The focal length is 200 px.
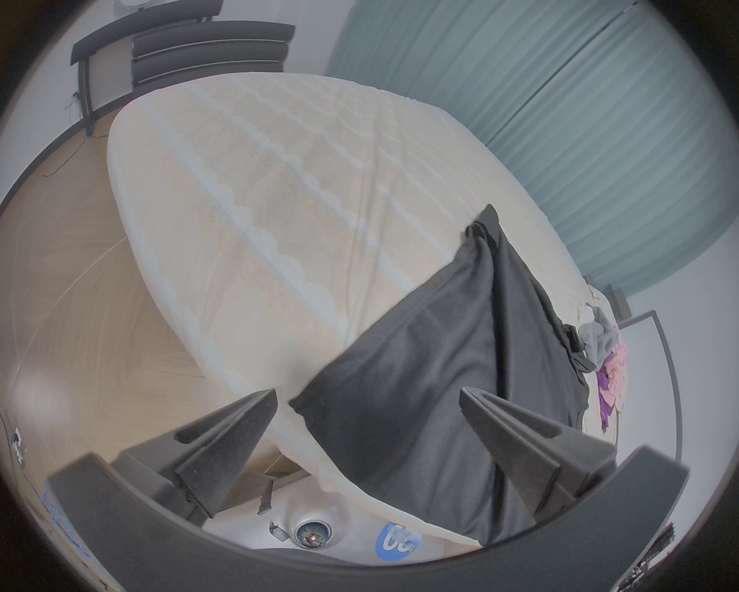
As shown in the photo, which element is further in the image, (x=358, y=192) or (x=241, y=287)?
(x=358, y=192)

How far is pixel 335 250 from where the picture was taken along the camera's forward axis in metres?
0.150

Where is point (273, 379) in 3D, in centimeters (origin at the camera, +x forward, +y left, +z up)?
(10.4, 5.5, -4.9)

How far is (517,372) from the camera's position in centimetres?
18.5

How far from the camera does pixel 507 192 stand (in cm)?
53.8

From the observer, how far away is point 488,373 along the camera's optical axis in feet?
0.544

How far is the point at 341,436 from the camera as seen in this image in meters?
0.097

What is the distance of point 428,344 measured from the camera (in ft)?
0.456

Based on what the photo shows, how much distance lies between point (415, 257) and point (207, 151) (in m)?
0.229

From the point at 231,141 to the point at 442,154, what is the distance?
406 millimetres

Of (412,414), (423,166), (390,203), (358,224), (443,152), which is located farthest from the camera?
(443,152)

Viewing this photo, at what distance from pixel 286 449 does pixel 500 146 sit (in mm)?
1764

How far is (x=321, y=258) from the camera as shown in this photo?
143mm

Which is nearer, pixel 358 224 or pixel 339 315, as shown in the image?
pixel 339 315

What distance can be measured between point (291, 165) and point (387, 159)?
14.0 centimetres

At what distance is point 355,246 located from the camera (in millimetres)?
159

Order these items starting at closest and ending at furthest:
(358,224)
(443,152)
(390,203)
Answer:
1. (358,224)
2. (390,203)
3. (443,152)

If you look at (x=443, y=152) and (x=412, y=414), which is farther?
(x=443, y=152)

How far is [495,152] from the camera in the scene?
1077 millimetres

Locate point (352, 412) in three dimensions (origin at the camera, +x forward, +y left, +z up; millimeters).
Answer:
(104, 9, -67)

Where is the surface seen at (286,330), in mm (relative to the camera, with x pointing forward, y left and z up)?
(116, 50, -21)

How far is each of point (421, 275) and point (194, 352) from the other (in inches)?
7.34

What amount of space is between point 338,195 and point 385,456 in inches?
8.21
